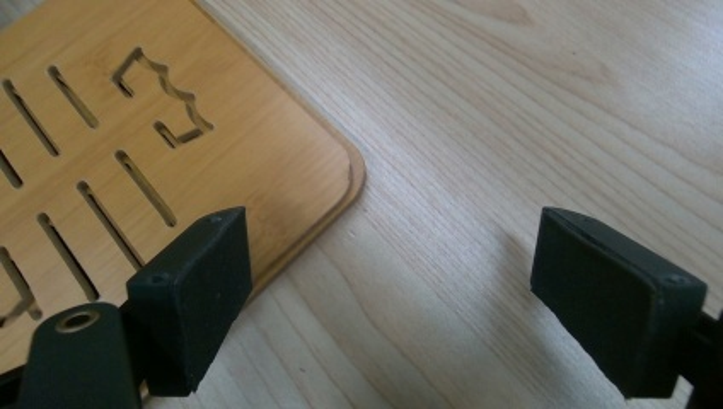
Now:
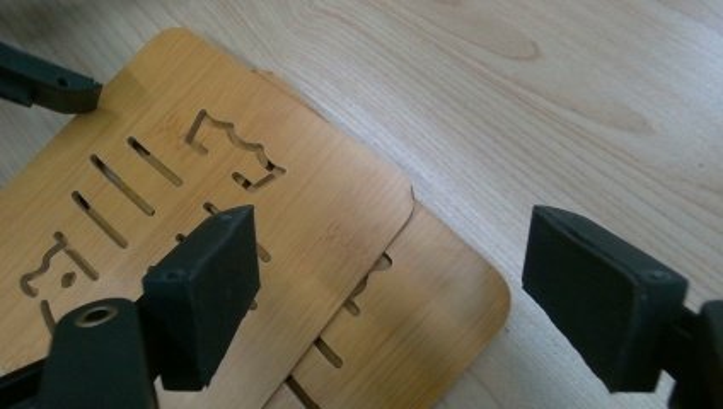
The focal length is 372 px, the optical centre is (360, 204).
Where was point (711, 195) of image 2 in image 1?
[581, 81]
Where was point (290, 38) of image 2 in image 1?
out of view
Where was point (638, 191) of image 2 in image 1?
[511, 78]
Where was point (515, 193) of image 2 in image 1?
[389, 80]
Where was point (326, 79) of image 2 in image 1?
out of view
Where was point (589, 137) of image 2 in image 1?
[468, 27]
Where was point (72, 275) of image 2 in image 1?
out of view
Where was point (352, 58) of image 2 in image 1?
out of view
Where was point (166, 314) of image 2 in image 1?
on the gripper
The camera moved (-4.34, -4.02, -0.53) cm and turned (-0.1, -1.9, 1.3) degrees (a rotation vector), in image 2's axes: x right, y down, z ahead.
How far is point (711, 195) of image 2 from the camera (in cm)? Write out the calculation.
Match in image 1: (581, 81)
Lens distortion: small
Without the rotation = (581, 81) rotated by (0.1, 1.9, -1.3) degrees = (595, 73)
Parallax in y = 73 - 195 = -122 px
Pixels from centre = 73 - 204 = -131 px
Depth = (focal length * move down - pixels from centre * move ahead) / parallax = (372 * (-4.02) - (-131) * (-0.53)) / (-122) = (-1495.44 - 69.43) / (-122) = -1564.87 / (-122) = 12.8 cm
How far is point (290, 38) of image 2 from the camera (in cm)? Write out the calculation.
Match in image 1: out of view, so can't triangulate
Depth by eye ≈ 16.9 cm
